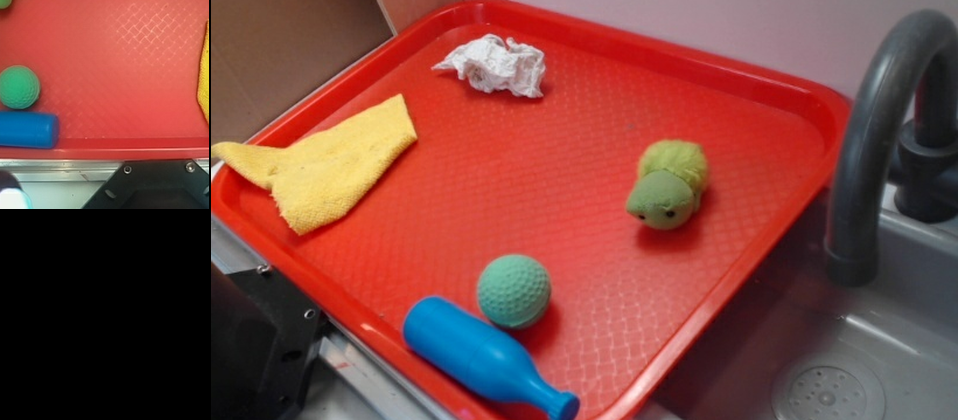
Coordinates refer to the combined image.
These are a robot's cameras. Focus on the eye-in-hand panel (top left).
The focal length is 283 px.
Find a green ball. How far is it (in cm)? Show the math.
Position in the image: (16, 87)
Endpoints: (18, 65), (18, 109)
Size in the image = 109 - 65 = 44 px
Actual size ≈ 4.0 cm
Depth = focal length · actual size / size in the image = 283 · 4.0 / 44 = 25.7 cm
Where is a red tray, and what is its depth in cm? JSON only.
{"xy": [135, 36], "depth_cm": 28.8}
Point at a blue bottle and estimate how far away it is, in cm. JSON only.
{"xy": [6, 130], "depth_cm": 25.0}
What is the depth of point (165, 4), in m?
0.292
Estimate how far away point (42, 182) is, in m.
0.274
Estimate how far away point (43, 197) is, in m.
0.273
